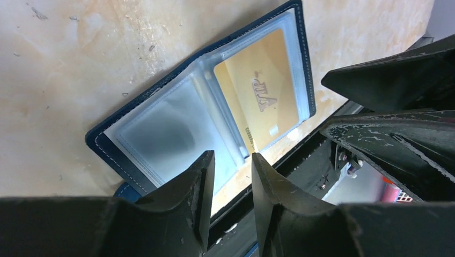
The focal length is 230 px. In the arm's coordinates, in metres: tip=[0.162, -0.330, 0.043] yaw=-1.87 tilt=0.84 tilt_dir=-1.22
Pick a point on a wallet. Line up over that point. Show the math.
Wallet: pixel (233, 99)
Spot straight below the gripper: (211, 147)
Offset right in the picture ≈ 0.015 m
Offset up in the picture ≈ 0.034 m
Picture right, in the arm's axes = (cos(yaw), sin(yaw)) = (cos(-1.87), sin(-1.87)) = (-0.295, -0.956)
Picture up, in the arm's axes = (-sin(yaw), cos(yaw)) = (0.956, -0.295)
Move = offset right * picture right + offset up * picture up = 0.015 * (-0.295, -0.956) + 0.034 * (0.956, -0.295) = (0.028, -0.024) m
Target = tip + move = (0.162, -0.330) + (0.028, -0.024) = (0.190, -0.354) m
Length of the move = sqrt(0.028^2 + (-0.024)^2) = 0.037 m
Already lined up (within 0.02 m)? 0.037 >= 0.02, so no
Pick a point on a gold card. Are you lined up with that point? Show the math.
Gold card: pixel (253, 74)
Spot straight below the gripper: (211, 147)
Offset right in the picture ≈ 0.028 m
Offset up in the picture ≈ 0.048 m
Picture right, in the arm's axes = (cos(yaw), sin(yaw)) = (cos(-1.87), sin(-1.87)) = (-0.295, -0.956)
Picture up, in the arm's axes = (-sin(yaw), cos(yaw)) = (0.956, -0.295)
Move = offset right * picture right + offset up * picture up = 0.028 * (-0.295, -0.956) + 0.048 * (0.956, -0.295) = (0.038, -0.041) m
Target = tip + move = (0.162, -0.330) + (0.038, -0.041) = (0.200, -0.371) m
Length of the move = sqrt(0.038^2 + (-0.041)^2) = 0.056 m
Lined up (within 0.02 m)? 0.056 >= 0.02, so no
